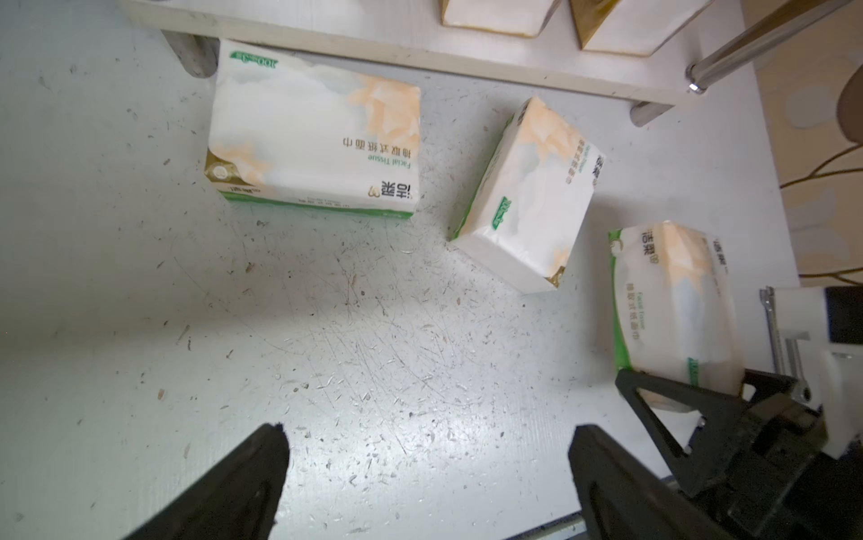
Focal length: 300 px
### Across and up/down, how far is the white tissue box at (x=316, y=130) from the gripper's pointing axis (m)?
To line the gripper up with the white tissue box at (x=316, y=130) in its own frame, it should move 0.074 meters to the left and 0.075 meters up.

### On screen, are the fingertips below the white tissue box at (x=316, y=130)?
Yes.

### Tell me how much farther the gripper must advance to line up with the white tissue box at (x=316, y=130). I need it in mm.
The forward offset of the white tissue box at (x=316, y=130) from the gripper's fingertips along the gripper's pointing direction is 151 millimeters.

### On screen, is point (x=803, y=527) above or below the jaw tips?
Point (x=803, y=527) appears below the jaw tips in the image.

